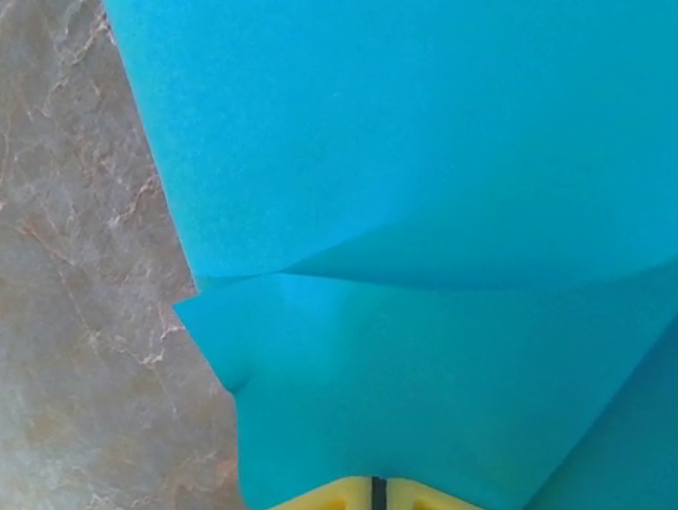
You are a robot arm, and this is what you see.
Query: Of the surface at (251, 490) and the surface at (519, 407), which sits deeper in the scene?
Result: the surface at (251, 490)
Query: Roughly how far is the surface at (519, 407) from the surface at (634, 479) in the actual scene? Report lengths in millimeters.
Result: around 16mm
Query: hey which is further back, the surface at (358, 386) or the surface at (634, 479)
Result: the surface at (358, 386)
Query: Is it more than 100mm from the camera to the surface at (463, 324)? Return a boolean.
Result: false
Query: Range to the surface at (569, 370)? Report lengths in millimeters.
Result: around 66mm
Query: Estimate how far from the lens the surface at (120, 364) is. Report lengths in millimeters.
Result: around 143mm
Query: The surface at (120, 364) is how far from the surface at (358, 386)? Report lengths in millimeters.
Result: around 79mm
